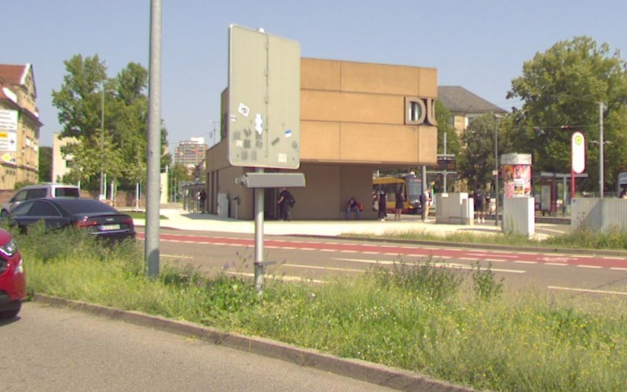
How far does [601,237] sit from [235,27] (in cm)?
1243

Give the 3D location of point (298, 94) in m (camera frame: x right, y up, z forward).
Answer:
(-0.18, 1.27, 8.78)

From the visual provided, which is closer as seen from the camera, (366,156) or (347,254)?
(347,254)

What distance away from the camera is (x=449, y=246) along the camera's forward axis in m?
19.0

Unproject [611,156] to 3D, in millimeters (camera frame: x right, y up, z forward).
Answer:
(34491, 4370, 76408)

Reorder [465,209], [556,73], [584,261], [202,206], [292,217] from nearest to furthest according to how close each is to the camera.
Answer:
[584,261], [465,209], [292,217], [202,206], [556,73]

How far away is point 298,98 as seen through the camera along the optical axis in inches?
346

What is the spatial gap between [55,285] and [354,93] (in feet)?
80.9

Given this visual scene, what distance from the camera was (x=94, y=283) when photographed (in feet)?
29.6

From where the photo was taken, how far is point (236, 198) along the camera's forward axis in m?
34.4

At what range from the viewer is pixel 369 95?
107ft

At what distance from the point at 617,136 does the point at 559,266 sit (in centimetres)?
6793

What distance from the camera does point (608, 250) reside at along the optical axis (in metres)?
15.7

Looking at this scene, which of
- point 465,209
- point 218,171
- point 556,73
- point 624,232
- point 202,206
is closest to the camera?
point 624,232

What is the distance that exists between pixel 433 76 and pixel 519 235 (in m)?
16.0

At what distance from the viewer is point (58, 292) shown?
891 centimetres

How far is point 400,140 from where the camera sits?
33.1 m

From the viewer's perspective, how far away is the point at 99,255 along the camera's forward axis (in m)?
11.9

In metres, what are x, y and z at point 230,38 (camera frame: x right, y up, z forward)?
(-0.94, 1.76, 7.95)

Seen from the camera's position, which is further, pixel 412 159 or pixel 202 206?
pixel 202 206

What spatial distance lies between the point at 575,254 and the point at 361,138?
17531 mm

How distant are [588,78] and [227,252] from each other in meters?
67.1

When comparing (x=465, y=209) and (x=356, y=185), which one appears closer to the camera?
(x=465, y=209)
